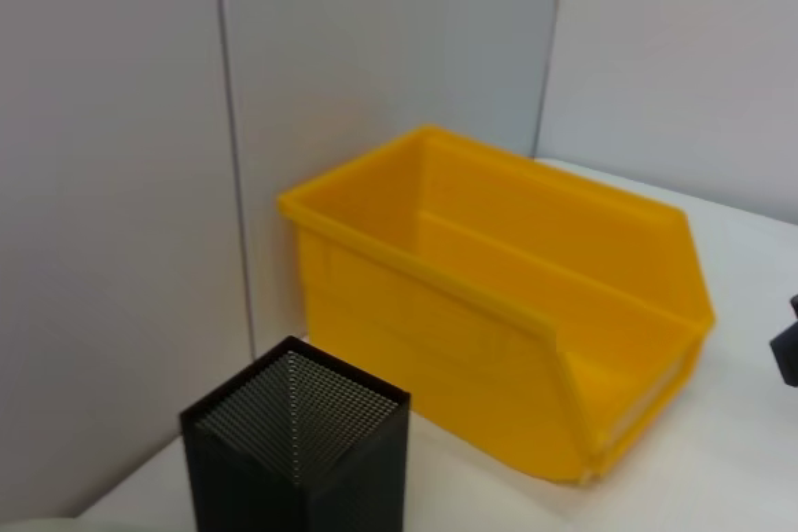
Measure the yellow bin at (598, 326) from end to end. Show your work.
Real size ≈ 24.5 cm
Edges: (299, 239), (689, 370)
Size in pixels = √((689 − 299)² + (370 − 239)²) = 411 px
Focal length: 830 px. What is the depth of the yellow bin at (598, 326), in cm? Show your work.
Distance = focal length × real size ÷ size in pixels = 830 × 24.5 ÷ 411 = 49.5 cm
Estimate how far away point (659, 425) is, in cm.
50.7
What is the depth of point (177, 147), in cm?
40.1
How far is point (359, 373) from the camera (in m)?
0.38
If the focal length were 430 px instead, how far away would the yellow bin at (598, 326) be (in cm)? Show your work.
Distance = focal length × real size ÷ size in pixels = 430 × 24.5 ÷ 411 = 25.6 cm
